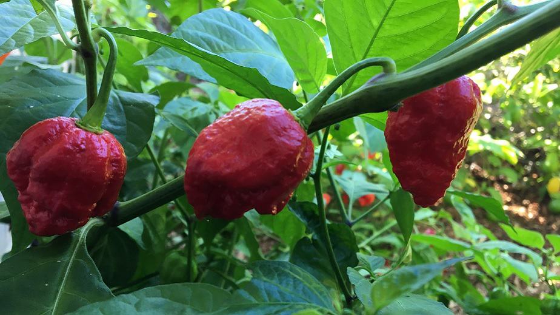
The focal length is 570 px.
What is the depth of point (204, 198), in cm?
19.3
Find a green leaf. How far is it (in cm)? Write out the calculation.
Position in the image: (225, 54)
Edge pixels: (108, 27), (292, 76)
Span in pixels = sqrt((292 - 108)^2 + (76 - 27)^2) = 190 px
True span: about 9.0 cm
Depth = focal length * true span / span in pixels = 570 * 9.0 / 190 = 27.0 cm
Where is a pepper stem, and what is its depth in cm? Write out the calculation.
Position in the image: (105, 87)
Edge pixels: (93, 131), (110, 33)
Span in pixels = sqrt((110 - 93)^2 + (131 - 33)^2) = 99 px
True span: about 3.9 cm
Depth = focal length * true span / span in pixels = 570 * 3.9 / 99 = 22.5 cm
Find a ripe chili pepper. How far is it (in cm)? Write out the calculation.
Position in the image: (432, 138)
Edge pixels: (409, 191), (462, 76)
Span in pixels = sqrt((462 - 409)^2 + (191 - 76)^2) = 127 px
True span: about 4.7 cm
Depth = focal length * true span / span in pixels = 570 * 4.7 / 127 = 21.1 cm
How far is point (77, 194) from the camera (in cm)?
20.7
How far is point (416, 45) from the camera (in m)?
0.231
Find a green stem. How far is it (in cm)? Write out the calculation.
Position in the image: (323, 221)
Edge pixels: (325, 129), (348, 305)
Span in pixels = sqrt((348 - 325)^2 + (305 - 129)^2) = 177 px
True span: about 8.5 cm
Depth = focal length * true span / span in pixels = 570 * 8.5 / 177 = 27.4 cm
